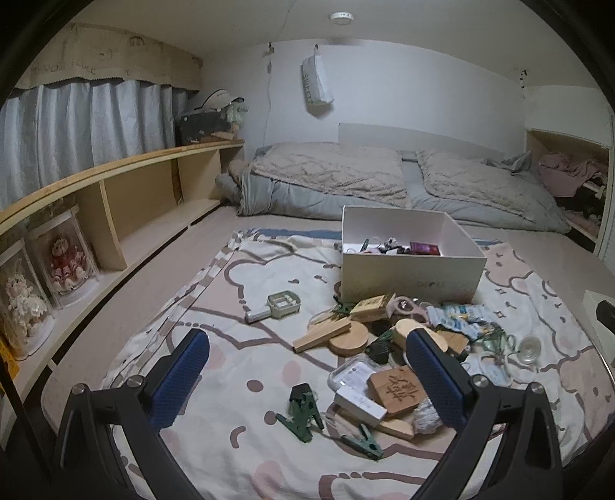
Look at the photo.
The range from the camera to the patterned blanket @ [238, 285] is 49.6 cm.
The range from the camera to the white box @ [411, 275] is 41.5 cm.
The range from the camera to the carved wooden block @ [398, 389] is 25.7 cm.
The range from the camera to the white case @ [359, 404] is 23.5 cm.
